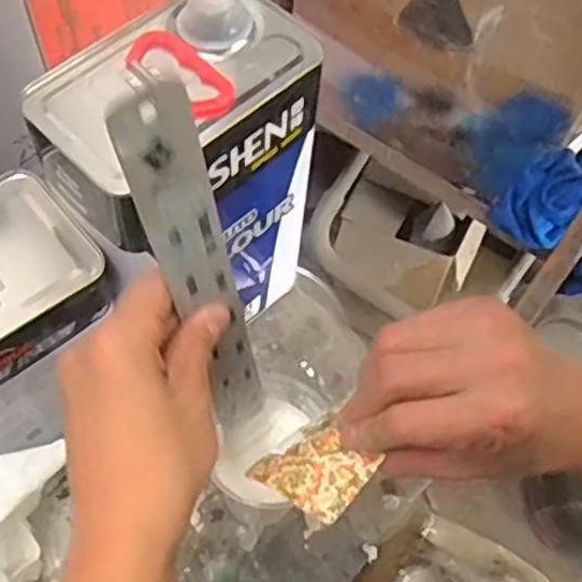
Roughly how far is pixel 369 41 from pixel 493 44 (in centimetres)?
14.2

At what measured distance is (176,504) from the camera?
10.87 inches

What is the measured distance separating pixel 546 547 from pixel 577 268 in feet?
2.510

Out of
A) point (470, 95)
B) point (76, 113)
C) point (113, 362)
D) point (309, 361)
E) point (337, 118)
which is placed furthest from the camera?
point (337, 118)

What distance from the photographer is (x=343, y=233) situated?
1.243 meters

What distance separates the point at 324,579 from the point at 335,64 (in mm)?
585

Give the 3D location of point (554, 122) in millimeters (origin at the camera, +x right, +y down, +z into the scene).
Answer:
(262, -167, 772)

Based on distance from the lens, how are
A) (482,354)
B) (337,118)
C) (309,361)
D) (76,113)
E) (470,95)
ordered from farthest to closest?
1. (337,118)
2. (470,95)
3. (309,361)
4. (76,113)
5. (482,354)

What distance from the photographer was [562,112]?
29.90 inches

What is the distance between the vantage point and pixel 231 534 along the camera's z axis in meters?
0.557

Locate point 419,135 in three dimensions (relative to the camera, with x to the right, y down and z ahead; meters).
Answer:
(0.149, -0.181, 0.888)

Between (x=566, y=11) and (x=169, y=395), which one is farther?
(x=566, y=11)

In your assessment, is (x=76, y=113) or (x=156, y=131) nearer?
(x=156, y=131)

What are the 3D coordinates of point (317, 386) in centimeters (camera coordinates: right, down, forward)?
(2.2, 8.2, 62.5)

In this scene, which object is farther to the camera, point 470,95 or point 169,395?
point 470,95

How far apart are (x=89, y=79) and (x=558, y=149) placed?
528 mm

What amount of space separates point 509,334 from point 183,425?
14.9cm

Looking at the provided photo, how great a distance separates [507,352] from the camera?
12.70 inches

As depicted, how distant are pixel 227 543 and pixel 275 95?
1.099ft

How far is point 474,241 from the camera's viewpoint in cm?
129.9

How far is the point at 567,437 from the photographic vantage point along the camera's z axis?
0.336m

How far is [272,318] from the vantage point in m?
0.646

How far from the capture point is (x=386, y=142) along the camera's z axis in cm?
92.4
